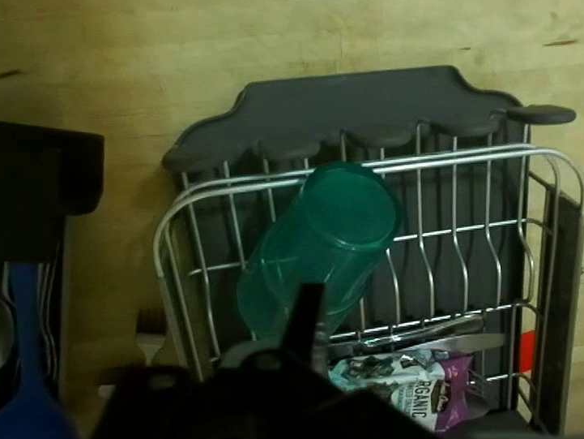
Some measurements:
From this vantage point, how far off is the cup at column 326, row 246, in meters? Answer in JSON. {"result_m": 0.360}
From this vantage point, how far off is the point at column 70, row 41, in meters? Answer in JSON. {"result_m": 0.466}
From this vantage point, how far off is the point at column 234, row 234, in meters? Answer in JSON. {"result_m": 0.493}
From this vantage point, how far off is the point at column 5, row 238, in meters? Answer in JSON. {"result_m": 0.433}
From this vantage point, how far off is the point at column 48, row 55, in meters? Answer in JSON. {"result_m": 0.469}
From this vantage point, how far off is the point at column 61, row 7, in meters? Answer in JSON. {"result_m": 0.455}
